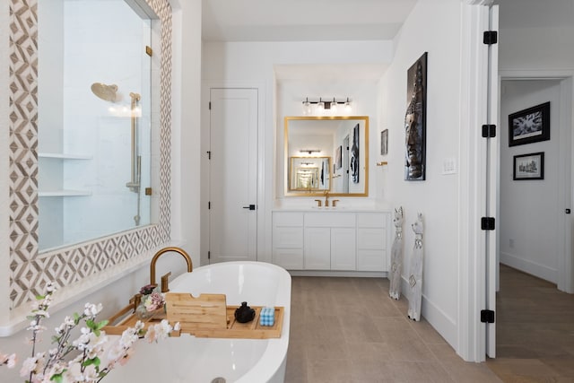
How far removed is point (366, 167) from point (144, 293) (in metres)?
3.35

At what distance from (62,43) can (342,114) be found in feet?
11.3

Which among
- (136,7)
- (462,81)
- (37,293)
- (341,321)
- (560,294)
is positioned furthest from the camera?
(560,294)

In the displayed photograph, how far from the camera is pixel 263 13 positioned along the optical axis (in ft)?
9.71

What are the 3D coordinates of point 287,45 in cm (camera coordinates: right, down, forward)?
(1, -180, 353)

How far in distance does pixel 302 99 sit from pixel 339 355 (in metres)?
3.27

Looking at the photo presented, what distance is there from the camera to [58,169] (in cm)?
115

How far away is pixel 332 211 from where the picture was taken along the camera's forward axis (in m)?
3.54

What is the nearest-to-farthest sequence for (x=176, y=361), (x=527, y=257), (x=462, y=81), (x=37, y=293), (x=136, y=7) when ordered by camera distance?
(x=37, y=293) < (x=176, y=361) < (x=136, y=7) < (x=462, y=81) < (x=527, y=257)

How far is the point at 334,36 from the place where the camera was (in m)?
3.39

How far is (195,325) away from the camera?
3.77 ft

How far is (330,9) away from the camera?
113 inches

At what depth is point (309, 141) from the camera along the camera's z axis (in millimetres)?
4125

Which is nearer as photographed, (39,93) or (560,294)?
(39,93)

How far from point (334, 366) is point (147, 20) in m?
2.46

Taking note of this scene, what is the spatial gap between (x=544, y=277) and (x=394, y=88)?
298 centimetres

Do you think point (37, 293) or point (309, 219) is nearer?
point (37, 293)

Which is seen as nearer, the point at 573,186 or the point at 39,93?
the point at 39,93

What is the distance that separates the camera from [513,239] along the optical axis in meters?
4.10

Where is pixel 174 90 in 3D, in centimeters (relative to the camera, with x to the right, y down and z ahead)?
(-77, -69, 195)

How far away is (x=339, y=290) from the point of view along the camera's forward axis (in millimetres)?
3203

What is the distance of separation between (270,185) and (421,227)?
5.81 feet

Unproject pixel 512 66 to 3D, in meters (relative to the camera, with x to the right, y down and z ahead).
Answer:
(2.60, -1.44, 3.30)
